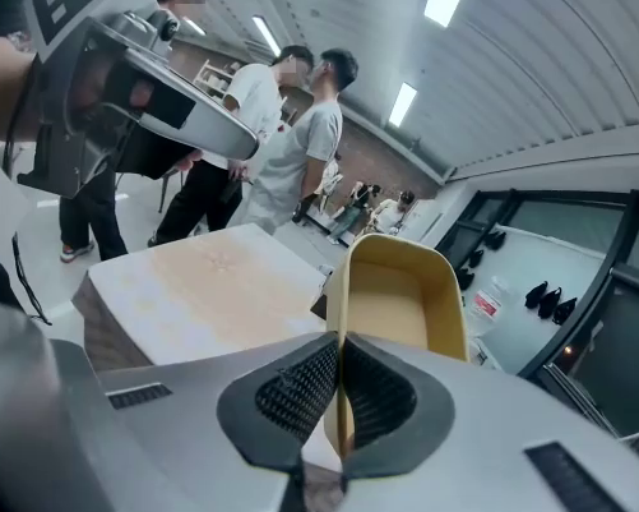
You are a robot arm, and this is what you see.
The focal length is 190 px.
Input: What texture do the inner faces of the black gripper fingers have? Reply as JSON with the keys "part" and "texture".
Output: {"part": "inner faces of the black gripper fingers", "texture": "grid-like mesh"}
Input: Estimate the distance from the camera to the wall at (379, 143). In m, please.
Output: 4.72
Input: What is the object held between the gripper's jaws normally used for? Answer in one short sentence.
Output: It is normally used for holding or storing things.
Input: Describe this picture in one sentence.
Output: A gripper with black fingers holds a yellowish open container near a pale-topped table, while several people stand or work in the room behind.
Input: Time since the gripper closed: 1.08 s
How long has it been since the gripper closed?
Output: 1.08 s
